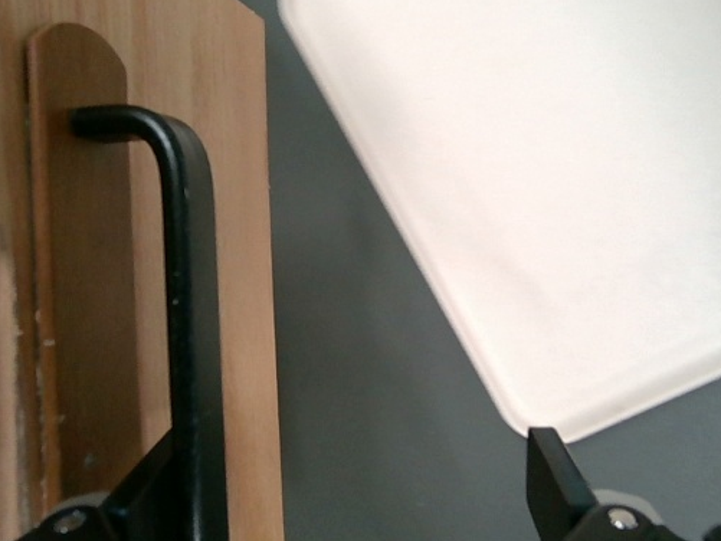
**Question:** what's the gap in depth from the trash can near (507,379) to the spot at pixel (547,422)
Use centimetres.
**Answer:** not in view

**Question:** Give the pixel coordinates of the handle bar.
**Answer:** (195,334)

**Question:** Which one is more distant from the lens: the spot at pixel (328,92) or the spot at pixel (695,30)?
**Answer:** spot at pixel (328,92)

